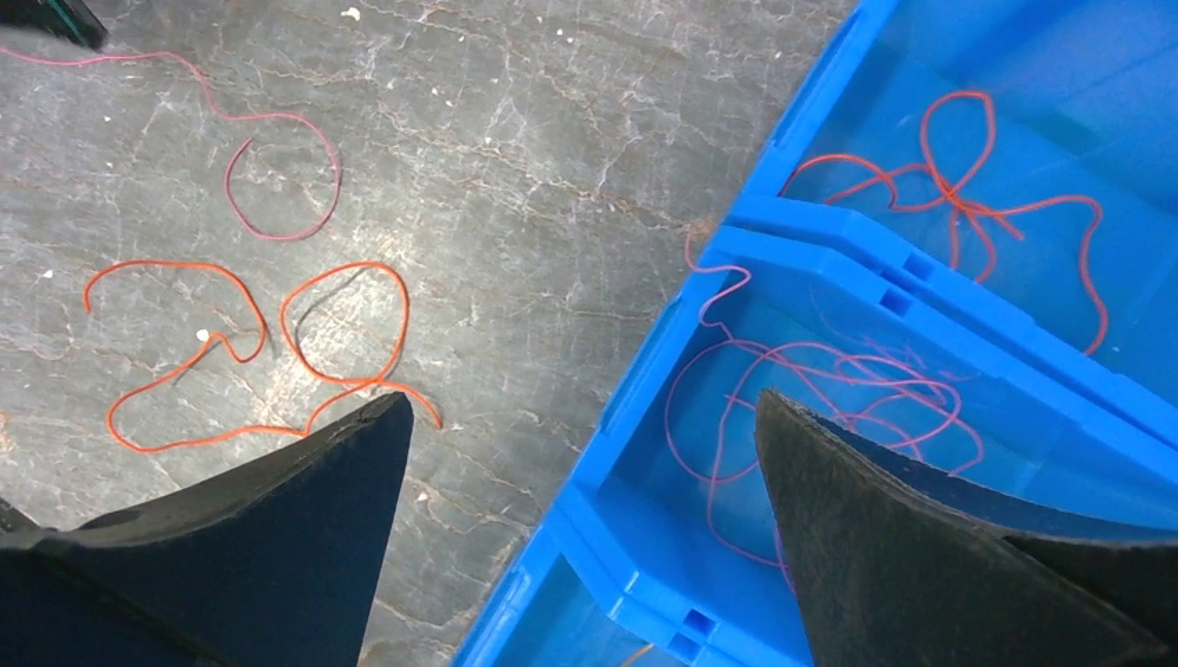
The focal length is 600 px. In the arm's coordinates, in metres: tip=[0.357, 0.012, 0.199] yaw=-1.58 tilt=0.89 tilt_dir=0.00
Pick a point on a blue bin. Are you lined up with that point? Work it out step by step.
Blue bin: at (1068, 59)
Where the gripper would land, going straight down: (588, 367)
Gap right in the picture ≈ 0.222 m
Gap up in the picture ≈ 0.142 m
Picture right, in the arm's axes = (cos(yaw), sin(yaw)) = (cos(-1.58), sin(-1.58)) = (-0.009, -1.000)
Picture up, in the arm's axes = (-sin(yaw), cos(yaw)) = (1.000, -0.009)
Move = gap right · picture right + gap up · picture up = 0.222 · (-0.009, -1.000) + 0.142 · (1.000, -0.009) = (0.140, -0.223) m
Target = tip + move = (0.357, 0.012) + (0.140, -0.223) = (0.497, -0.211) m
Length of the move = √(0.140² + (-0.223)²) = 0.263 m
Lined up (within 0.02 m)? 0.263 ≥ 0.02, so no
